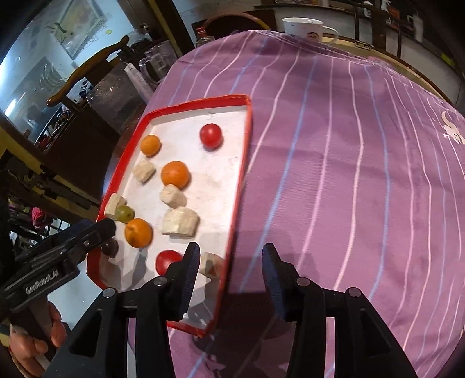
How broad is the tomato near [210, 133]? (in mm) Digits only.
29
how far is it the tomato near [210, 133] to the purple striped cloth near [356, 177]
(in mm) Digits only.
183
I need to know which is nearer the camera, the tomato near [210, 133] or the orange near [138, 231].
orange
I want to know how far the purple striped cloth near [356, 177] is from the camera. (in mm) Digits only.
165
